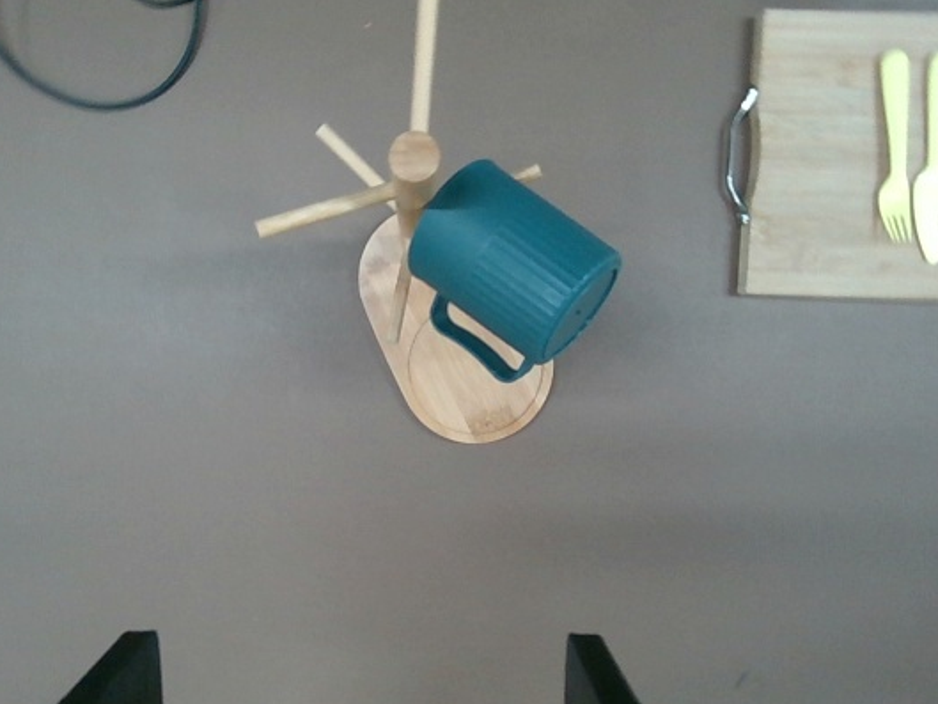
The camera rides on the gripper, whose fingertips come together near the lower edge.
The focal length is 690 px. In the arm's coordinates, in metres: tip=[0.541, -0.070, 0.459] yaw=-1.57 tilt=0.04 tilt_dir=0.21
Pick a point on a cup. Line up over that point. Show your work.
Cup: at (516, 263)
Spot straight below the gripper: (400, 460)
Error right in the image: about 0.068 m
Error up in the image: about 0.132 m
Image right, in the arm's axes = (cos(yaw), sin(yaw)) = (cos(-1.57), sin(-1.57)) = (0.001, -1.000)
Image up, in the arm's axes = (-sin(yaw), cos(yaw)) = (1.000, 0.001)
Move = error right * image right + error up * image up = 0.068 * (0.001, -1.000) + 0.132 * (1.000, 0.001) = (0.132, -0.068) m
Goal = tip + move = (0.541, -0.070) + (0.132, -0.068) = (0.673, -0.138) m
Distance to move = sqrt(0.132^2 + (-0.068)^2) = 0.148 m
Lined up already (within 0.02 m)? 0.148 >= 0.02, so no
